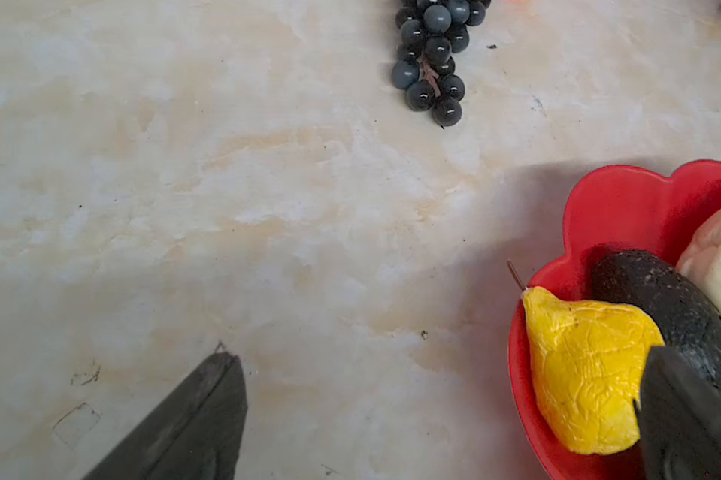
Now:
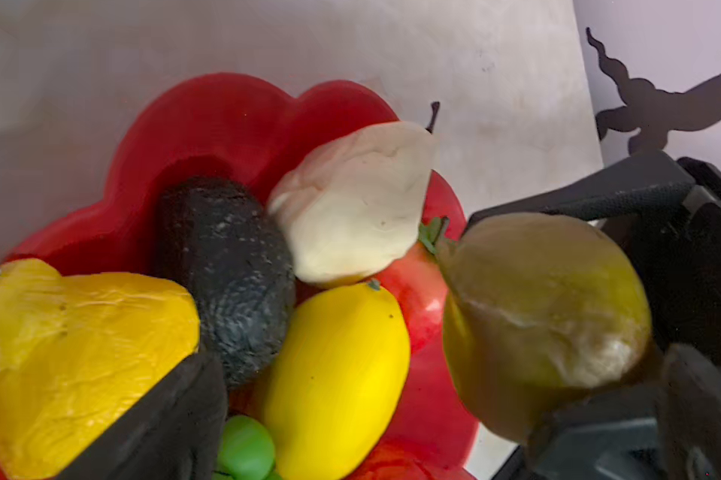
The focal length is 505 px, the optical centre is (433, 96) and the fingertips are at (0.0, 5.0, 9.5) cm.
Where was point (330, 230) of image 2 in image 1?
out of view
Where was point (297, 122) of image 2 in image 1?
[676, 197]
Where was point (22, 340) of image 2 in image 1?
[554, 329]
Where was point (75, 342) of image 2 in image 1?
[586, 329]
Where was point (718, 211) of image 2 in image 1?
out of view
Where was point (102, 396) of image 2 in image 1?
[617, 362]
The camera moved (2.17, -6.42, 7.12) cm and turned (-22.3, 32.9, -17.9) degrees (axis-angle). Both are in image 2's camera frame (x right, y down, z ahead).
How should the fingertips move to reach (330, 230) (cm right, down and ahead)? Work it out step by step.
In image 1: out of view, so can't triangulate
Estimated depth ≈ 22.5 cm
Right of the camera ≈ -4.6 cm
Down from the camera ≈ 5.6 cm
Offset = (right, down, depth) − fingertips = (-4.6, 5.6, 22.5) − (0.0, 5.0, 9.5) = (-4.6, 0.6, 13.0) cm
If I closed now, would that point be between the fingertips? no
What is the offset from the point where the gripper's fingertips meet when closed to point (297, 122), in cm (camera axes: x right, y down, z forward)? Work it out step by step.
In image 1: (676, 197)
Lens distortion: small
Corrected for the turn = (676, 197) rotated by (22.3, -32.9, 17.9) degrees = (361, 15)
Shift in y = 15 − 122 = -107 px
Pixels from centre = 15 − 96 = -81 px
Depth = (focal length × move down − pixels from centre × move ahead) ÷ shift = (505 × (-6.42) − (-81) × 7.12) ÷ (-107) = (-3242.1 − (-576.72)) ÷ (-107) = -2665.38 ÷ (-107) = 24.9 cm
Right of the camera = (x − centre x) × depth ÷ focal length = (297 − 433) × 24.9 ÷ 505 = -6.7 cm
Down from the camera = (y − centre y) × depth ÷ focal length = (122 − 96) × 24.9 ÷ 505 = 1.3 cm
Offset = (right, down, depth) − fingertips = (-6.7, 1.3, 24.9) − (0.0, 5.0, 9.5) = (-6.7, -3.7, 15.4) cm
If I closed now, would that point be between the fingertips? no
